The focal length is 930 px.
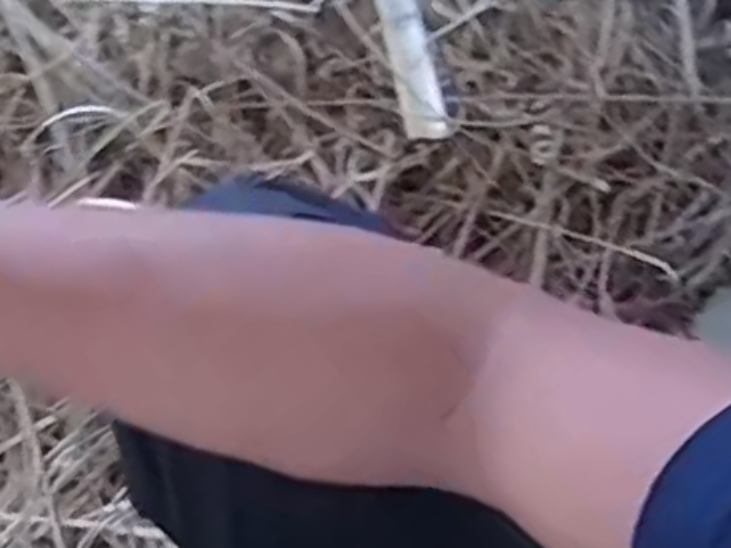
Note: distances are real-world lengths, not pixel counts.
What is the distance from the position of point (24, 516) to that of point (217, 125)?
0.978 ft

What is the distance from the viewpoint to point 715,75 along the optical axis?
0.81 metres

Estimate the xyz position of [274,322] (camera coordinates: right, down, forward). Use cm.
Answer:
(-2.6, 1.4, 25.8)

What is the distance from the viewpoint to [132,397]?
0.27m

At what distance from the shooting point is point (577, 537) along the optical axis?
27.6cm

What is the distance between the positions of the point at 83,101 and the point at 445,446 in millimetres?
454

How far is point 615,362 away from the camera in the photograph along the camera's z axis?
0.933 feet

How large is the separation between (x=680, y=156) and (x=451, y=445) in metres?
0.55

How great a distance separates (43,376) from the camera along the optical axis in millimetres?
258

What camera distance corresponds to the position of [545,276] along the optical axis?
72.6 centimetres

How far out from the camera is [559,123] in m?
0.72

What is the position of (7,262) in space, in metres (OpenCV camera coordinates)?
(-0.097, -0.003, 0.238)

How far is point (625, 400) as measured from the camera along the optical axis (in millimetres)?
278

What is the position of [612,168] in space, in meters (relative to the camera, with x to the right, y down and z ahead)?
(0.183, -0.080, 0.764)

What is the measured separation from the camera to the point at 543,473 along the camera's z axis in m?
0.28
